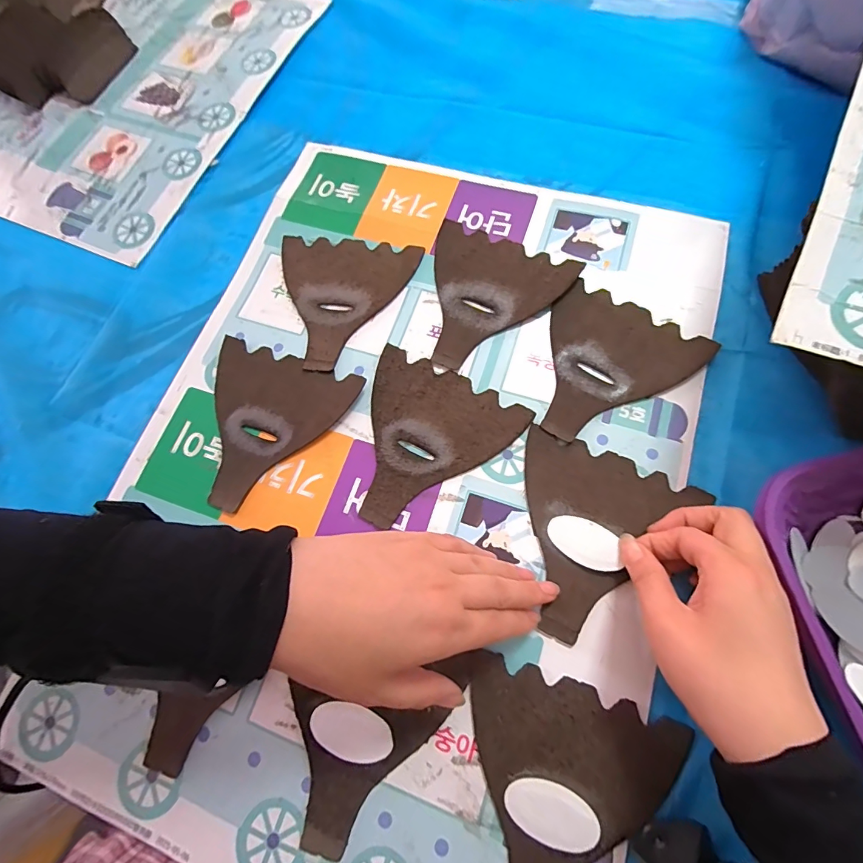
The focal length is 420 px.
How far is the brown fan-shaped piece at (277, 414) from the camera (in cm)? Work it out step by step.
Endpoints: (269, 348), (220, 510)
Physical size ~ 12.6 cm
Size in pixels = sqrt((269 - 220)**2 + (510 - 348)**2) = 169 px
Depth = focal length * physical size / size in pixels = 420 * 12.6 / 169 = 31.3 cm
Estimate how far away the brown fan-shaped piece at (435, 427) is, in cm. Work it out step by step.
Endpoints: (454, 372), (377, 529)
Physical size ~ 12.7 cm
Size in pixels = sqrt((454 - 377)**2 + (529 - 372)**2) = 175 px
Depth = focal length * physical size / size in pixels = 420 * 12.7 / 175 = 30.5 cm
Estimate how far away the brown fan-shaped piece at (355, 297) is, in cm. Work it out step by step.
Endpoints: (281, 254), (424, 254)
Physical size ~ 11.7 cm
Size in pixels = 424 - 281 = 143 px
Depth = focal length * physical size / size in pixels = 420 * 11.7 / 143 = 34.4 cm
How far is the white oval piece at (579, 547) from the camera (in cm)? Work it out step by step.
Endpoints: (546, 530), (622, 564)
Physical size ~ 5.4 cm
Size in pixels = sqrt((622 - 546)**2 + (564 - 530)**2) = 83 px
Depth = focal length * physical size / size in pixels = 420 * 5.4 / 83 = 27.3 cm
